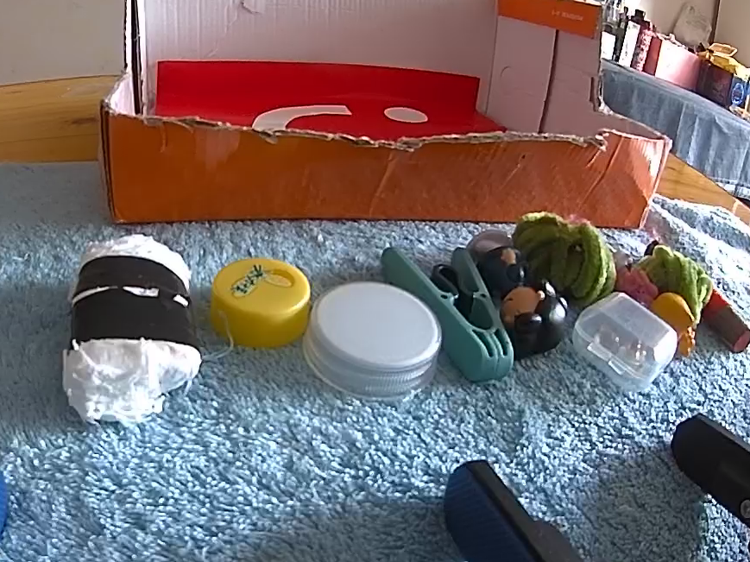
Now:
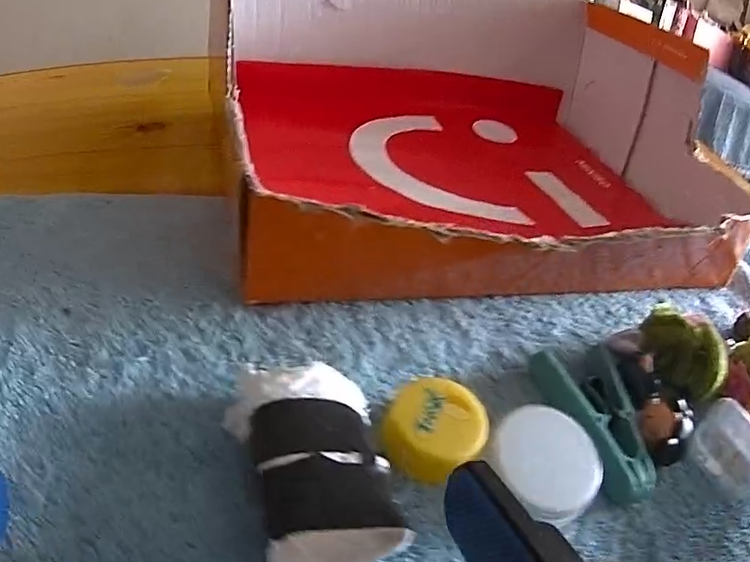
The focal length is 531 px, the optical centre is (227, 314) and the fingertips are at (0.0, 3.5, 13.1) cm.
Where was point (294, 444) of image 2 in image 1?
[100, 282]
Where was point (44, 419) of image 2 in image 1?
out of view
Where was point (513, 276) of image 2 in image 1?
[375, 198]
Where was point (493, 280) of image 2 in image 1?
[353, 202]
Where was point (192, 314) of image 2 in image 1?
[70, 232]
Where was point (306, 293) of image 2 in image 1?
[169, 213]
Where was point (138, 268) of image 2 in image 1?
[38, 207]
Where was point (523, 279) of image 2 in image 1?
[387, 202]
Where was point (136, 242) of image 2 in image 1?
[43, 191]
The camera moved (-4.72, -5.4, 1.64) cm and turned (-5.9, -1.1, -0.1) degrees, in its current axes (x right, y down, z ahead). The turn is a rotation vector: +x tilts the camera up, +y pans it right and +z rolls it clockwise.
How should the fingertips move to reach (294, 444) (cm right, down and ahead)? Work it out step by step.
Same point in image 1: (100, 282)
Lens distortion: small
Without the rotation = (100, 282) rotated by (5.9, 1.1, 0.1) degrees = (109, 227)
Shift in y = 227 - 444 = -217 px
Pixels from centre = 227 - 314 = -87 px
Depth = (focal length * move down - pixels from centre * move ahead) / shift = (531 * (-5.4) - (-87) * 1.64) / (-217) = (-2867.4 - (-142.68)) / (-217) = -2724.72 / (-217) = 12.6 cm
Right of the camera = (x - centre x) * depth / focal length = (294 - 227) * 12.6 / 531 = 1.6 cm
Down from the camera = (y - centre y) * depth / focal length = (444 - 314) * 12.6 / 531 = 3.1 cm
Offset = (right, down, depth) - fingertips = (1.6, 3.1, 12.6) - (0.0, 3.5, 13.1) = (1.6, -0.4, -0.5) cm
Is that point where the fingertips would close? yes
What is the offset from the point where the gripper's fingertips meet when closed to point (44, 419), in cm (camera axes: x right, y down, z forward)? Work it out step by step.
Same point in image 1: out of view, so can't triangulate
Depth by eye ≈ 15.2 cm
Right of the camera ≈ -5.5 cm
Down from the camera ≈ 3.2 cm
Offset = (right, down, depth) - fingertips = (-5.5, 3.2, 15.2) - (0.0, 3.5, 13.1) = (-5.5, -0.3, 2.1) cm
Is that point where the fingertips would close? no
